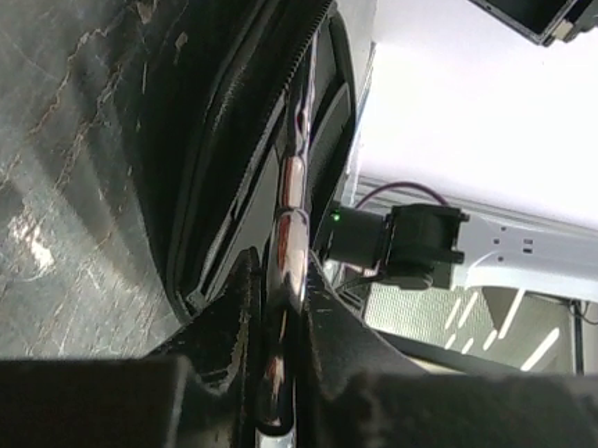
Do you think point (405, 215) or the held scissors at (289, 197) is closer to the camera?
the held scissors at (289, 197)
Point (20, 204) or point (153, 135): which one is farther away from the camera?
point (153, 135)
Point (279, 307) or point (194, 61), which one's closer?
point (279, 307)
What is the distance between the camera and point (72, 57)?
roughly 11.2 cm
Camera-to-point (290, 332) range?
roughly 9.1 cm
